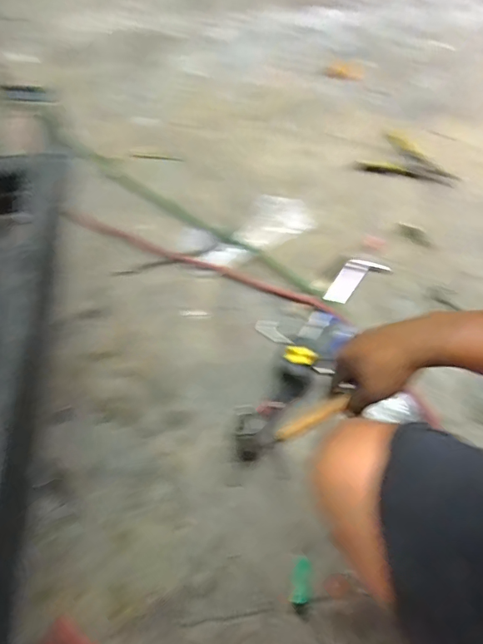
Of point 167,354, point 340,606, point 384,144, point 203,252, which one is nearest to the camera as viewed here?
point 340,606

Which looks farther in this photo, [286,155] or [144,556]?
[286,155]

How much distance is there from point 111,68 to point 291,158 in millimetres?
739

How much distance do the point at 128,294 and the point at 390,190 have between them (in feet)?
2.287

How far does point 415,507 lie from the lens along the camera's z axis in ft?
1.476

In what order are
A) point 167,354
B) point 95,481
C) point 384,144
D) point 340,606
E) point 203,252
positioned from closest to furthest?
point 340,606 < point 95,481 < point 167,354 < point 203,252 < point 384,144

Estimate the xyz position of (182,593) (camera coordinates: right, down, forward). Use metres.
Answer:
(-0.095, 0.439, 0.749)

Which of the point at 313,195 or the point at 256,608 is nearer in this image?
the point at 256,608

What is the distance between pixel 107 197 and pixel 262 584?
2.869 feet

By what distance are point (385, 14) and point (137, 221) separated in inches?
44.83

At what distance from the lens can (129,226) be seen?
1089mm

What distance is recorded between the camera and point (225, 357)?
0.931 m

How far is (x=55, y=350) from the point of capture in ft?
3.123

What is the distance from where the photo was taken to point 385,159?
117.7 cm

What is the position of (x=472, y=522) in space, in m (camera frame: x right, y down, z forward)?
(0.215, 0.187, 0.432)

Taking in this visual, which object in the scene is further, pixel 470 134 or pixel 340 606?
pixel 470 134

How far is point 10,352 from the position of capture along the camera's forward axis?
557 millimetres

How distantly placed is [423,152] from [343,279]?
45.3cm

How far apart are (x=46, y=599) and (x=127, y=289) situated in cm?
58.5

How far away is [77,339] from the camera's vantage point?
3.185 ft

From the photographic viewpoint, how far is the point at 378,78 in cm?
137.4

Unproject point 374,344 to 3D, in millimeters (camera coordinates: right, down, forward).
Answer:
(138, 24, 483)

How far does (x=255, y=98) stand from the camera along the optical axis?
4.405ft
